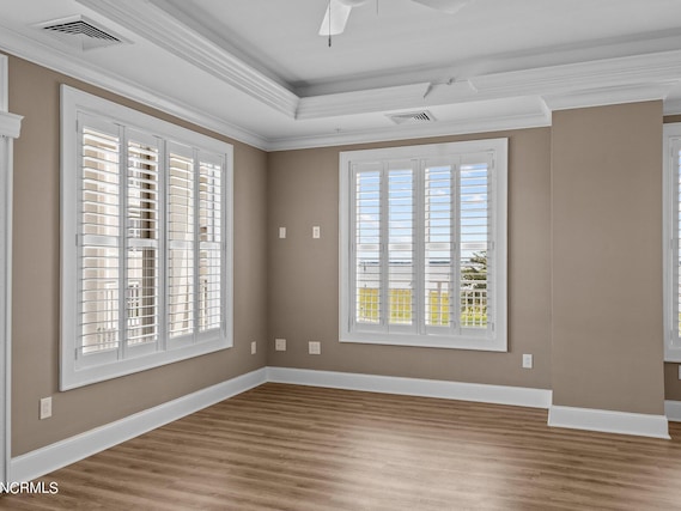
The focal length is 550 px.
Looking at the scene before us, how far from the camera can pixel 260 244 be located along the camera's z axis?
5.79 metres

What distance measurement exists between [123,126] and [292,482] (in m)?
2.67

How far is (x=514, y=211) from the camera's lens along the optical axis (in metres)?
4.93

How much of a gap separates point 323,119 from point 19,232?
8.79 ft

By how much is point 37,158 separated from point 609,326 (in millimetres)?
4099

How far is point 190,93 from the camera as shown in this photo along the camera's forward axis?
421 cm

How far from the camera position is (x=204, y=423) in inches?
171

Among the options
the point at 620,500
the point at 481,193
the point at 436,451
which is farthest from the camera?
the point at 481,193

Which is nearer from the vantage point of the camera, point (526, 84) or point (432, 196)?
point (526, 84)

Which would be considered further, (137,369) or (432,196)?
(432,196)

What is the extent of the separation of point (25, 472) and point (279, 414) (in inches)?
76.0

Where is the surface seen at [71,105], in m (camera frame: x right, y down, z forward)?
(-1.71, -0.95, 3.46)

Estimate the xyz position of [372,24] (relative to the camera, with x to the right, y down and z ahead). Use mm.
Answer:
(215, -1541, 3663)

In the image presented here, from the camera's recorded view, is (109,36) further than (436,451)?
No

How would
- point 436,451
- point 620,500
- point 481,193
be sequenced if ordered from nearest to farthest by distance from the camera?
point 620,500
point 436,451
point 481,193

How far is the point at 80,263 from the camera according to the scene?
11.6 feet

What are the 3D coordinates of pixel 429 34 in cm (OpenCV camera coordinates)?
(62, -154, 382)

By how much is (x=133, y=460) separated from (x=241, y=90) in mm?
2698

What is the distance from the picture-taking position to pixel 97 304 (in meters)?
3.72

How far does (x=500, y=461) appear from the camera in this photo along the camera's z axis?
11.6 ft

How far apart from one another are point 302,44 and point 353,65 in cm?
58

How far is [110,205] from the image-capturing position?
374 cm

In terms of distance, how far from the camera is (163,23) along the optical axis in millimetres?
3195
